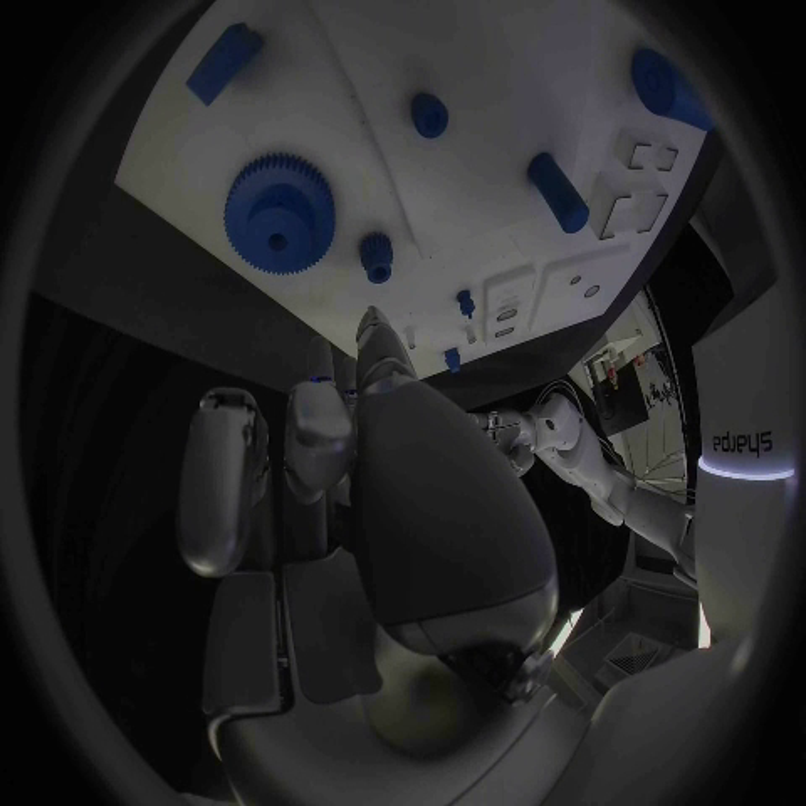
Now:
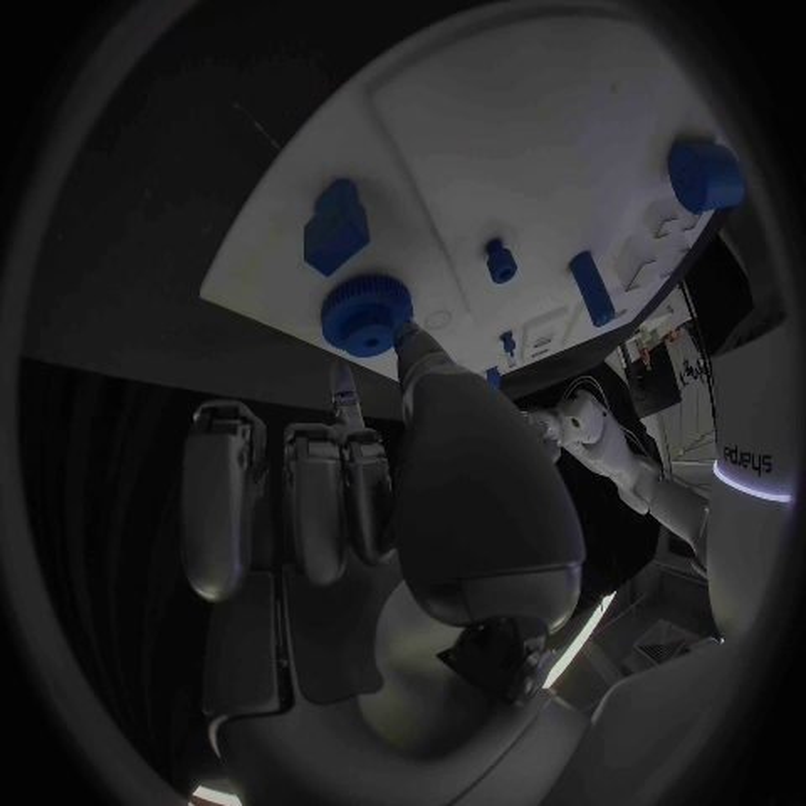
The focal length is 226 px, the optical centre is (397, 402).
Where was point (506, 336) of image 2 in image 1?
[463, 296]
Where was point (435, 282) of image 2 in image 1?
[363, 180]
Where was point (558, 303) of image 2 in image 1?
[522, 254]
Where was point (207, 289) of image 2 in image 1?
[123, 174]
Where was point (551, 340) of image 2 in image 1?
[517, 312]
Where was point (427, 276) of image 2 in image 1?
[351, 167]
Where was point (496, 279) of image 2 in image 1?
[423, 132]
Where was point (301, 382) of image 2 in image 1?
[225, 332]
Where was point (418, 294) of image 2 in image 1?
[344, 197]
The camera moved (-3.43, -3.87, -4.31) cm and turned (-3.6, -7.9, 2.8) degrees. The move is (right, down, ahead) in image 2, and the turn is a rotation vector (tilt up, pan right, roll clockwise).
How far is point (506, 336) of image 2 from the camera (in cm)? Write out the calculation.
Same point in image 1: (463, 296)
Lens distortion: too large to triangulate
Depth ≈ 22.1 cm
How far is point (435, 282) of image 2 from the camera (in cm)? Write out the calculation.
Same point in image 1: (363, 180)
Lens distortion: too large to triangulate
Depth ≈ 13.6 cm
